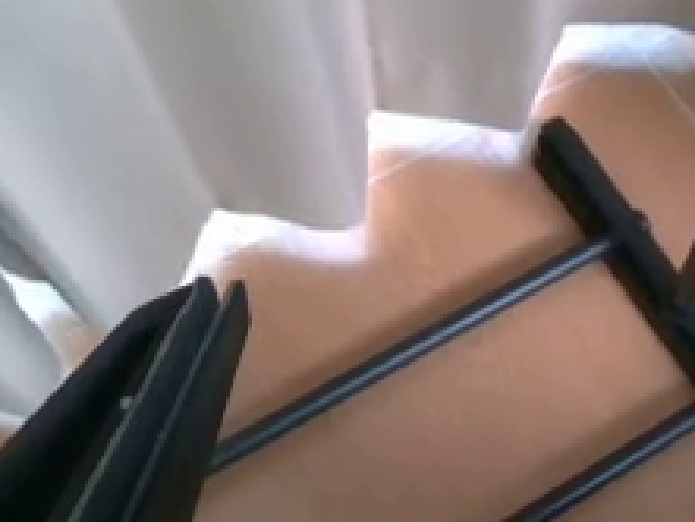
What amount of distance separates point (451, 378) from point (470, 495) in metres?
0.099

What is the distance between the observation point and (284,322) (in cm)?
88.0

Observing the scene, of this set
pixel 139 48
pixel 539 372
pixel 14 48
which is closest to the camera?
pixel 14 48

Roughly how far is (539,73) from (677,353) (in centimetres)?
25.7

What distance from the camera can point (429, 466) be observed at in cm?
80.2

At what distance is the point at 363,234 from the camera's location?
910mm

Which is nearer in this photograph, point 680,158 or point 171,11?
point 171,11

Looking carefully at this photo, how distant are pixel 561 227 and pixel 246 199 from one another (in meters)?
0.269

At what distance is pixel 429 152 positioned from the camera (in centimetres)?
93.5

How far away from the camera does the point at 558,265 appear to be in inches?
33.40

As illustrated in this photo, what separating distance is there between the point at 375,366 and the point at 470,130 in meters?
0.248

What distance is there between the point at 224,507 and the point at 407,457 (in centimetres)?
14.4

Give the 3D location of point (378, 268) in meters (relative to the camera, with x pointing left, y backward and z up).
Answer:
(-0.030, -0.894, -0.007)

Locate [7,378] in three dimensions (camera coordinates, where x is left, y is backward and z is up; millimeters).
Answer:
(231, -763, -84)

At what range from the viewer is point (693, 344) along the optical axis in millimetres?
791

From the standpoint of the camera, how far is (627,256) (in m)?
0.840

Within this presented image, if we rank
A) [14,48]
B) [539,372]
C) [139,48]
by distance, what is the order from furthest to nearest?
[539,372] → [139,48] → [14,48]

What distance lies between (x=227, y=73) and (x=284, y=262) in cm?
24.6

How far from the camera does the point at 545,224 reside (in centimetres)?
89.5

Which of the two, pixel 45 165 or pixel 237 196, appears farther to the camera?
pixel 237 196

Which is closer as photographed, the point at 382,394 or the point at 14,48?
the point at 14,48

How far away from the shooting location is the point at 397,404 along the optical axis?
830 mm

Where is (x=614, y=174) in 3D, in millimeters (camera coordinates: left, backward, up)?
(-241, -907, 79)
